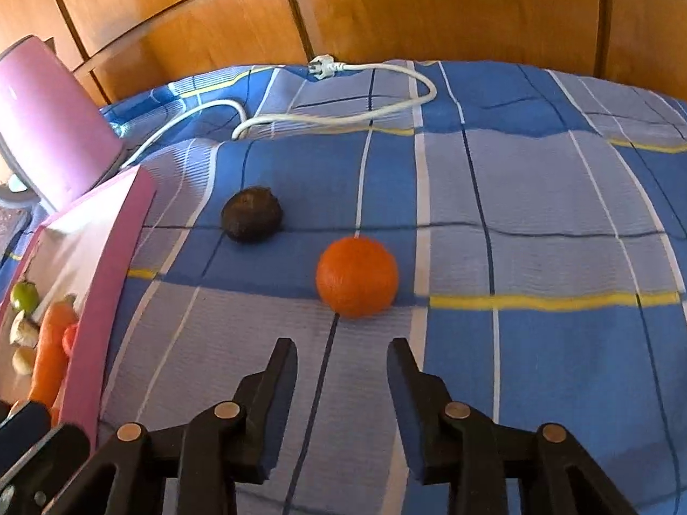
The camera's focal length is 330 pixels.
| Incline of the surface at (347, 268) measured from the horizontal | 22° |
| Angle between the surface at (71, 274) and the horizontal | 1° |
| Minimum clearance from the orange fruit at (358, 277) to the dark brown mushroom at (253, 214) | 6.0 cm |
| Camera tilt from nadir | 38° |
